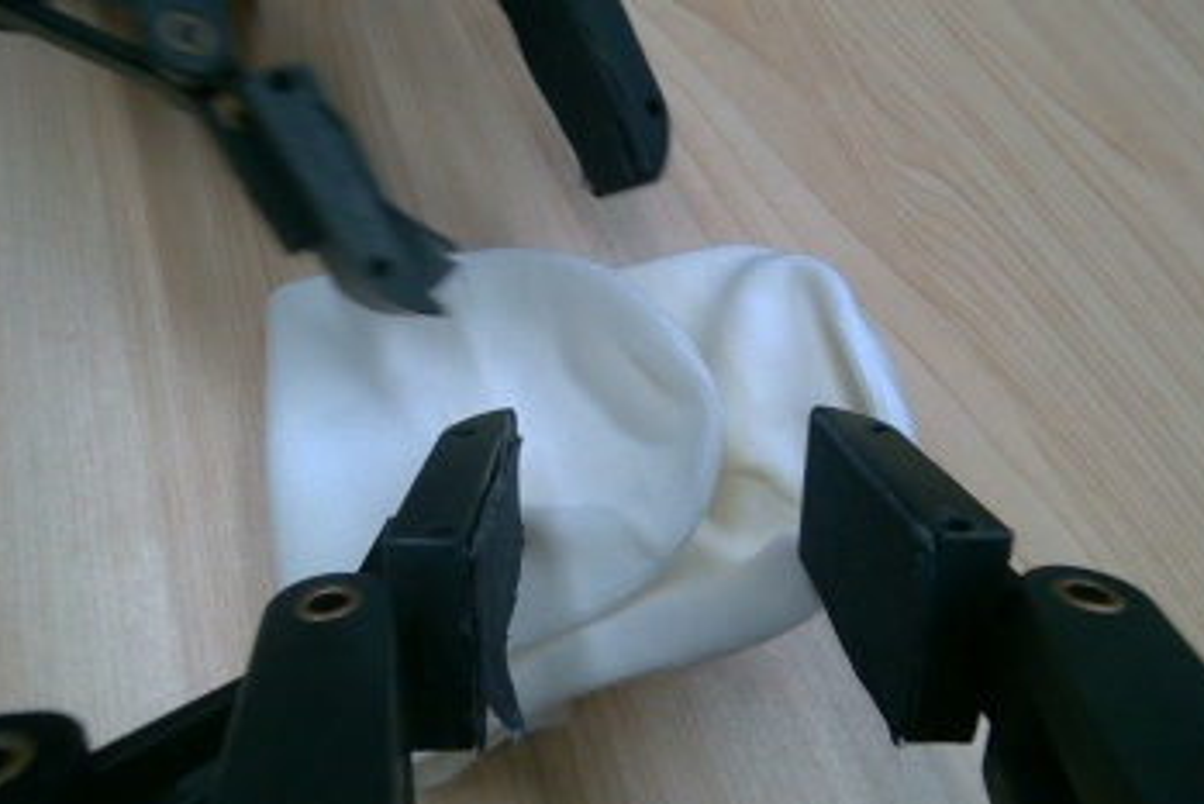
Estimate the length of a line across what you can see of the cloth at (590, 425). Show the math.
Physical size ≈ 6.1 cm
Endpoints: (586, 260), (597, 685)
Size in the image = √((597 − 586)² + (685 − 260)²) = 425 px
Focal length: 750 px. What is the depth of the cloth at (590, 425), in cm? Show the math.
Depth = focal length × physical size ÷ size in the image = 750 × 6.1 ÷ 425 = 10.8 cm
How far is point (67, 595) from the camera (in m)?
0.123
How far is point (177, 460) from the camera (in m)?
0.136
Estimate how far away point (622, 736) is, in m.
0.127
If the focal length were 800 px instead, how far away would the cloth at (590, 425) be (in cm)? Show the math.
Depth = focal length × physical size ÷ size in the image = 800 × 6.1 ÷ 425 = 11.5 cm
